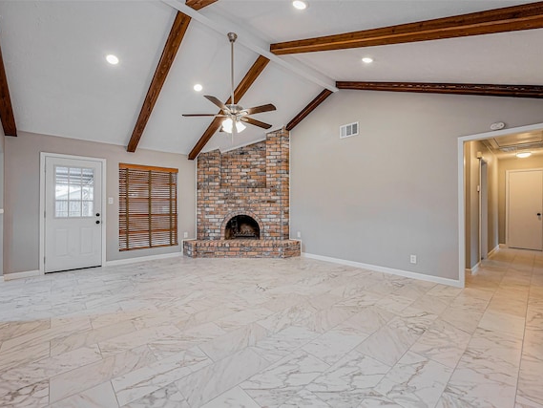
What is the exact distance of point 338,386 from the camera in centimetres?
183

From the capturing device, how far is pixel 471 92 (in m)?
3.63

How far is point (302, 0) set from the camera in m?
2.74

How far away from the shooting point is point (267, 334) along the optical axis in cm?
252

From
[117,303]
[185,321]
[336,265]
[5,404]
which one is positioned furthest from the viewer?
[336,265]

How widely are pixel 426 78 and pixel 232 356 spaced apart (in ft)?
13.6

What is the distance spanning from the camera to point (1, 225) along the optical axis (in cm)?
423

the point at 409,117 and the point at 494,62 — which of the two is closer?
the point at 494,62

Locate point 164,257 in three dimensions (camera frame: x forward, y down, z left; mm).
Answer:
(6011, 1144, 2289)

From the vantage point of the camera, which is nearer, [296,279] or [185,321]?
[185,321]

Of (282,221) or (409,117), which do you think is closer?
(409,117)

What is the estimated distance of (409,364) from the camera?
6.80 feet

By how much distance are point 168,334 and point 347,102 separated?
4.69 m

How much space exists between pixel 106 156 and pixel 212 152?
2175mm

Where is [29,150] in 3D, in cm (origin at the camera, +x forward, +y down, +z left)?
(451, -86, 390)

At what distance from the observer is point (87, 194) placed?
16.8 ft

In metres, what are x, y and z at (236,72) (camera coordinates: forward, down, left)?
(4.43, -2.07, 0.56)

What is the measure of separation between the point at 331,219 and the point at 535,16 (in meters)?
3.88

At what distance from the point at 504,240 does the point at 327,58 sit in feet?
22.5

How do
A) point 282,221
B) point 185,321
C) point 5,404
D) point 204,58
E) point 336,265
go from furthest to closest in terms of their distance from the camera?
point 282,221
point 336,265
point 204,58
point 185,321
point 5,404

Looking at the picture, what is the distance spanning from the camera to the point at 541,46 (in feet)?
8.14

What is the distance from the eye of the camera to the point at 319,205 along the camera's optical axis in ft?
18.9

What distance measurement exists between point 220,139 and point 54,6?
11.7 feet
